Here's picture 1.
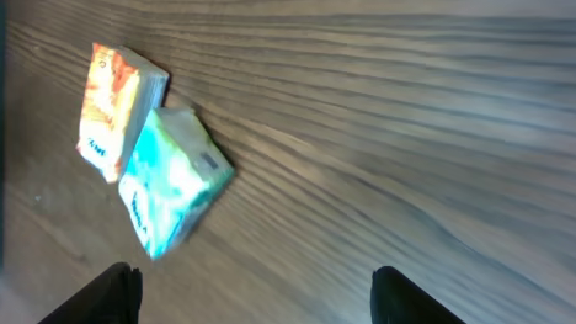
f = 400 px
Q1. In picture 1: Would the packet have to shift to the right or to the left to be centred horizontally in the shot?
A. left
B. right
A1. B. right

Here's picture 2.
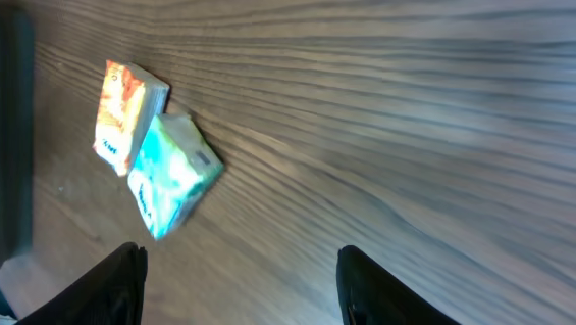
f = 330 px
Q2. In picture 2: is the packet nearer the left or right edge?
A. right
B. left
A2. B. left

